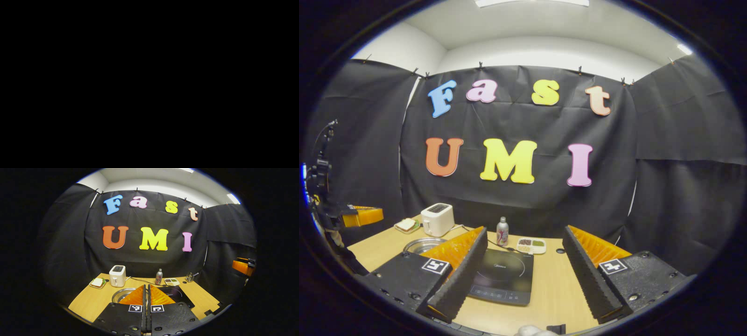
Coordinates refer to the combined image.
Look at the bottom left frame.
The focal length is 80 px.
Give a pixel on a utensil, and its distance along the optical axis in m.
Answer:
(189, 277), 0.701 m

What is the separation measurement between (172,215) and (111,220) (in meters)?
0.755

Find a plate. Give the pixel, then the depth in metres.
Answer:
(99, 287), 0.456 metres

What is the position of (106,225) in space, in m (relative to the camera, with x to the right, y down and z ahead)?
(-0.500, -0.362, 0.713)

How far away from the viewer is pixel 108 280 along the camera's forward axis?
61.4cm

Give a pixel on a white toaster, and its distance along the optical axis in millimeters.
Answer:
(117, 276), 542 millimeters

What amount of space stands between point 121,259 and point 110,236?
1.071 feet

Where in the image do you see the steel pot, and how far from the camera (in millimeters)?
[121,294], 434 millimeters

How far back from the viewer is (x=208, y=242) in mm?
862

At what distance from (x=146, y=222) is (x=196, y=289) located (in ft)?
3.127

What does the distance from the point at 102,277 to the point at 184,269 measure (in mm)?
1017

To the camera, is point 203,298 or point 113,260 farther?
point 113,260

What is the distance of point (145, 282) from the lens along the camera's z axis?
69.7cm

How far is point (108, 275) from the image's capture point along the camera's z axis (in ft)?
2.334

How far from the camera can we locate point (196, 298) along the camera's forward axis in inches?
15.42

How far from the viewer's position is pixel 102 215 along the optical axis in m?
0.671

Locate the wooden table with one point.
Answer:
(93,300)

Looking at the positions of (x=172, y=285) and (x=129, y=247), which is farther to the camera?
(x=129, y=247)

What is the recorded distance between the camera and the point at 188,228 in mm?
863

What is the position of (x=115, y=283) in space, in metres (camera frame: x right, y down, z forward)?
(-0.287, 0.289, 0.546)

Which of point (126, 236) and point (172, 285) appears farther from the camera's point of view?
point (126, 236)

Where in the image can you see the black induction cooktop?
(178, 294)

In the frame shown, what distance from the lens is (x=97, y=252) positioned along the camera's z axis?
748mm
